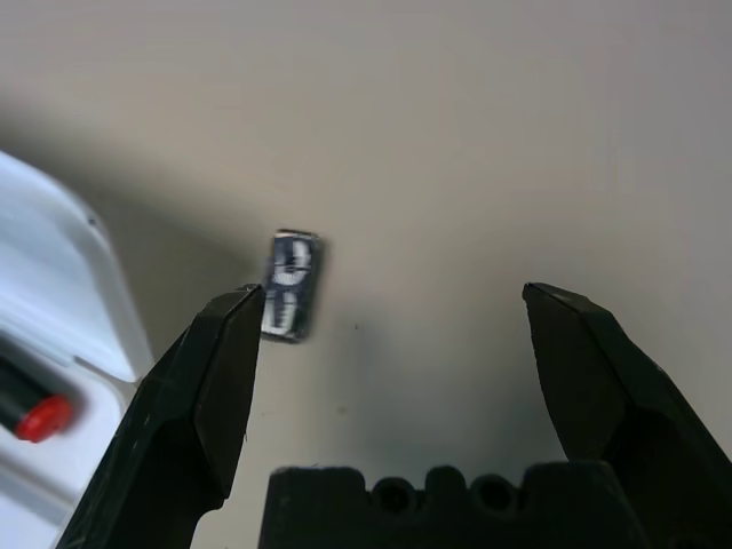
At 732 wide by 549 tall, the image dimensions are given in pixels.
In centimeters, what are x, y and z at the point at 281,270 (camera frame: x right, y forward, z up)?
(-3.0, 17.6, 0.2)

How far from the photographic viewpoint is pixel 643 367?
8.2 centimetres

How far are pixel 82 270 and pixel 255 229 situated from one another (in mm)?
83

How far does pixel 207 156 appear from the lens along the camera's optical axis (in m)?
0.200

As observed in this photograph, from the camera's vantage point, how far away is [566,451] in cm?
9.5

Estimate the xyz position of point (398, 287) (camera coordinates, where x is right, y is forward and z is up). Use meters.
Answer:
(0.016, 0.182, -0.005)

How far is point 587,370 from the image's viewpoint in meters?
0.089

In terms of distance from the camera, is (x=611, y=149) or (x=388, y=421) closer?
(x=388, y=421)

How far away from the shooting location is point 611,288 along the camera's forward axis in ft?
0.593

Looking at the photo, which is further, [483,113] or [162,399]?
[483,113]

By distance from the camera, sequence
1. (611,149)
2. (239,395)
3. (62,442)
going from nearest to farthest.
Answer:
1. (239,395)
2. (62,442)
3. (611,149)

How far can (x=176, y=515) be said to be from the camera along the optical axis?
3.06 inches

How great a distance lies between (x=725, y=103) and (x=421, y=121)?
0.457 feet

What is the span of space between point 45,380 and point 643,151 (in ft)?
0.872

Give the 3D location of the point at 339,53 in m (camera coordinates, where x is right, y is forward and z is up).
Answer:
(-0.009, 0.214, 0.106)

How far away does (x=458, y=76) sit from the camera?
209 mm

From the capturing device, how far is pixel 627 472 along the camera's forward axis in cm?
7.9

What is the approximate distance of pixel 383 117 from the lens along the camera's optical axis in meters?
0.204

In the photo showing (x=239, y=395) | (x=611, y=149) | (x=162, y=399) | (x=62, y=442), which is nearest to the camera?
(x=162, y=399)

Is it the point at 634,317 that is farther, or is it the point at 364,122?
the point at 364,122

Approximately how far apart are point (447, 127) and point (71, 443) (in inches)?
7.83

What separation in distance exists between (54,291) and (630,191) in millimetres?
225

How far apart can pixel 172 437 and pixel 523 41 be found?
0.225m
